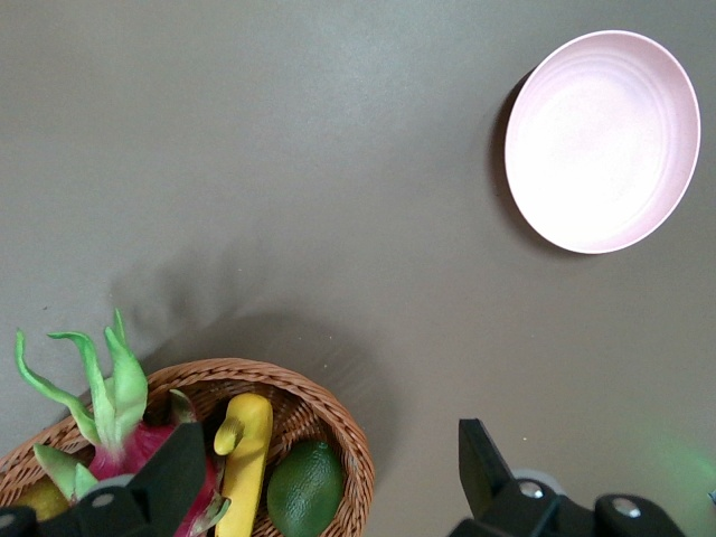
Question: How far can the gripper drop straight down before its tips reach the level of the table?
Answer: 242 mm

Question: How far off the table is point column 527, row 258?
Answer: 0 mm

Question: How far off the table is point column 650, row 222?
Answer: 19 mm

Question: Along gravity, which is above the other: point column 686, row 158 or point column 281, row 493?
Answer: point column 281, row 493

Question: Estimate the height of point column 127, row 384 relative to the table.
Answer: 116 mm

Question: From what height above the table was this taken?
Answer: 392 mm

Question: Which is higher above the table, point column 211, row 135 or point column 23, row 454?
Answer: point column 23, row 454

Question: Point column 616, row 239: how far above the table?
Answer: 15 mm

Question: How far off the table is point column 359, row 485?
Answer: 66 mm

